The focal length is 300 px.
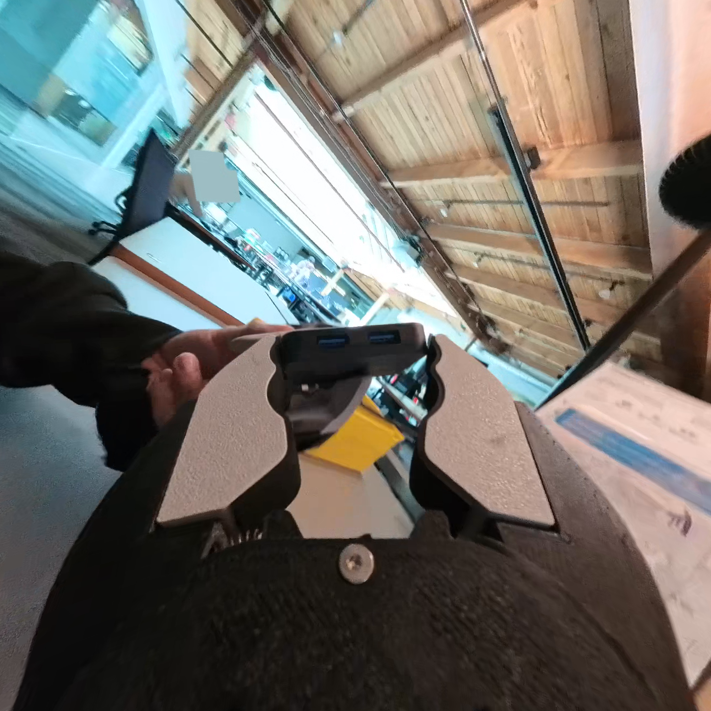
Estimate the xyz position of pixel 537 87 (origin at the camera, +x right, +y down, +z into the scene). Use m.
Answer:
(1.520, -2.246, 2.497)

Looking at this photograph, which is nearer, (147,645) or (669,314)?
(147,645)

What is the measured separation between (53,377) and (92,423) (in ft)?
0.187

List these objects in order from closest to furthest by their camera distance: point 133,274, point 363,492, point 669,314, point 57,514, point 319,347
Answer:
point 319,347
point 57,514
point 363,492
point 133,274
point 669,314

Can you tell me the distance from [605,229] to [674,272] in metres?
3.190

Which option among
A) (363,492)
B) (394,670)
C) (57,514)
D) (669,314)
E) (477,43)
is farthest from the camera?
(669,314)

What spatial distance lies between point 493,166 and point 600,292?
6.719 ft

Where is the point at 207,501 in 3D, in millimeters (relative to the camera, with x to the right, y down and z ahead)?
(-31, 31, 63)

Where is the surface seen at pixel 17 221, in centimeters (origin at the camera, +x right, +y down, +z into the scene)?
(-234.5, -92.9, 207.0)

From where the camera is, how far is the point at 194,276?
2.726ft

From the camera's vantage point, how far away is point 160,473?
0.068 metres

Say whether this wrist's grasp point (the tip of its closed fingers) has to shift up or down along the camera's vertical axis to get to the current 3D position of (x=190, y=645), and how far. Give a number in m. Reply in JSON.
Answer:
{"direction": "down", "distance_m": 0.048}

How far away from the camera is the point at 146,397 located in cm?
19.3

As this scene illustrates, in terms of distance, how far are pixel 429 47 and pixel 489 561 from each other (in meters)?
4.153

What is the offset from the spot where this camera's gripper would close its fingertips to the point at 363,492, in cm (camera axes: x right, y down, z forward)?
(1.3, 23.5, 35.0)

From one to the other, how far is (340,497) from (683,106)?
238.2cm

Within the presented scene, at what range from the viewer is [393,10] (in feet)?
9.170

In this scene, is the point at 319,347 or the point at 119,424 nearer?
the point at 319,347

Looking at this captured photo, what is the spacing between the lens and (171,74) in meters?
4.853

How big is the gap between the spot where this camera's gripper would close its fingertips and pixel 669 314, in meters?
3.734

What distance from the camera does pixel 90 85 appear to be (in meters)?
3.955

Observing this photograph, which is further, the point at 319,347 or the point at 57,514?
the point at 57,514

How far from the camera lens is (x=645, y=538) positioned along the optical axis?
14.41 inches

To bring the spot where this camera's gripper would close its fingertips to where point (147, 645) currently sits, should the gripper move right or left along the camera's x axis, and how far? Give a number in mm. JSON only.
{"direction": "left", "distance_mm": 29}

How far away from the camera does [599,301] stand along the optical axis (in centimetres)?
424.4

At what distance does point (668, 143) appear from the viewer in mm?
1414

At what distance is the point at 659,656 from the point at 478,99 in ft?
13.396
